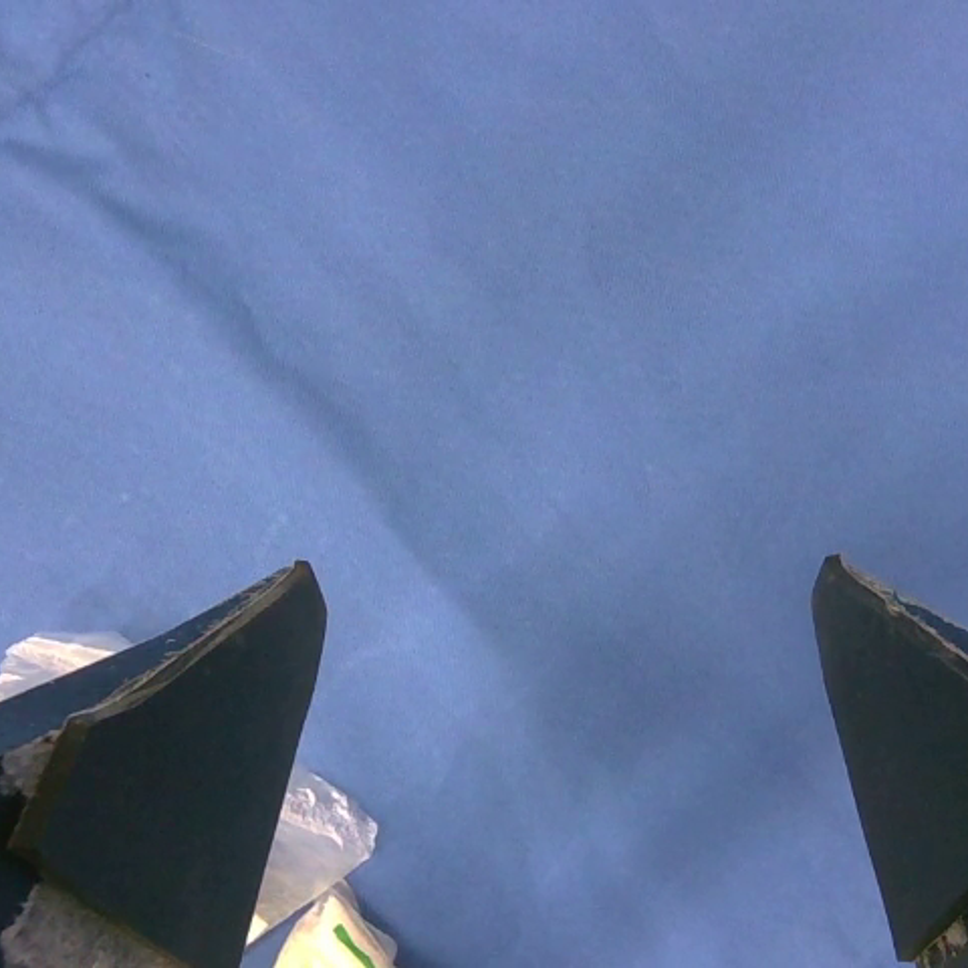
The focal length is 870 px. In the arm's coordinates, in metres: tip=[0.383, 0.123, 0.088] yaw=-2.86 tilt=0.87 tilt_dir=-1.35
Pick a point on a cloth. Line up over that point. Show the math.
Cloth: pixel (557, 311)
Where the gripper would land: (548, 544)
Gap right in the picture ≈ 0.003 m
Gap up in the picture ≈ 0.060 m
Picture right, in the arm's axes = (cos(yaw), sin(yaw)) = (cos(-2.86), sin(-2.86)) = (-0.961, -0.278)
Picture up, in the arm's axes = (-sin(yaw), cos(yaw)) = (0.278, -0.961)
Move = gap right × picture right + gap up × picture up = 0.003 × (-0.961, -0.278) + 0.060 × (0.278, -0.961) = (0.014, -0.058) m
New position = tip + move = (0.383, 0.123) + (0.014, -0.058) = (0.397, 0.065) m
Distance to move = √(0.014² + (-0.058)²) = 0.060 m
Lined up before the move (within 0.02 m)? 0.060 ≥ 0.02, so no
